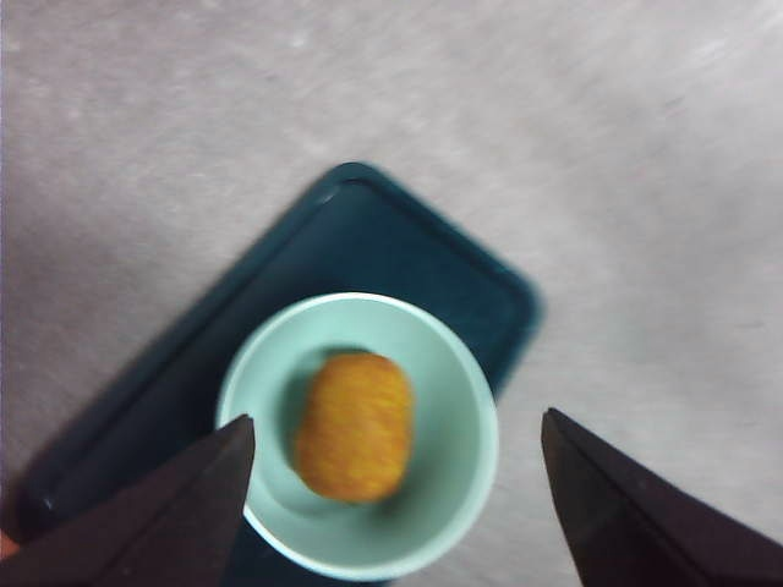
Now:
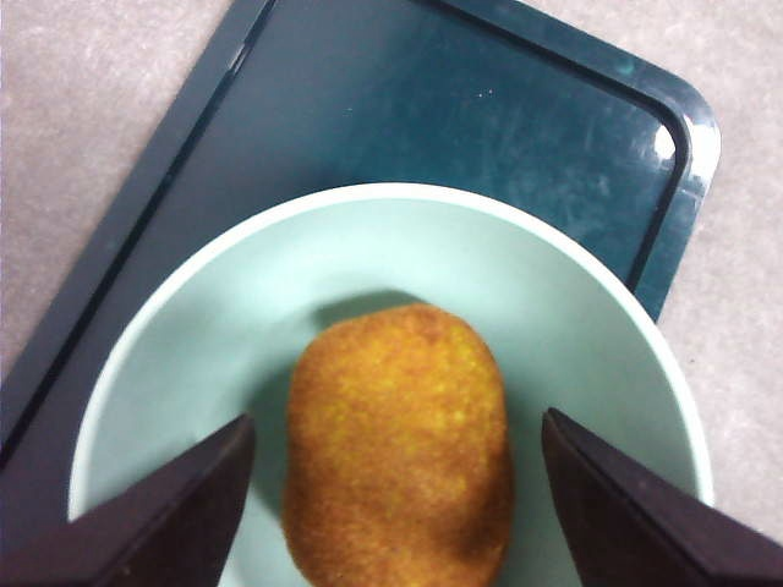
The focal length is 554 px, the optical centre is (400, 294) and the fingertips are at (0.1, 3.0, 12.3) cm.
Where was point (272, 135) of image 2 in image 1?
[316, 262]
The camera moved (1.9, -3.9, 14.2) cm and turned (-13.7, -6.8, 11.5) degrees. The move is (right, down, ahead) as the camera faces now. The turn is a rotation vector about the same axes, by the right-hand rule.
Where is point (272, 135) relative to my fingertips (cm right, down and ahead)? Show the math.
Same point in image 1: (316, 262)
Lens distortion: small
With the camera's turn undone = (316, 262) rotated by (13.7, 6.8, -11.5) degrees = (362, 138)
Disparity in x = 362 - 272 = 90 px
Pixels from centre = 362 - 400 = -38 px
Depth = (focal length * move right - pixels from centre * move ahead) / disparity = (554 * 1.9 - (-38) * 14.2) / 90 = (1052.6 - (-539.6)) / 90 = 1592.2 / 90 = 17.7 cm
Right of the camera = (x - centre x) * depth / focal length = (272 - 400) * 17.7 / 554 = -4.1 cm
Down from the camera = (y - centre y) * depth / focal length = (135 - 294) * 17.7 / 554 = -5.1 cm
Offset = (right, down, depth) - fingertips = (-4.1, -5.1, 17.7) - (0.1, 3.0, 12.3) = (-4.2, -8.1, 5.4) cm
Between the fingers? no
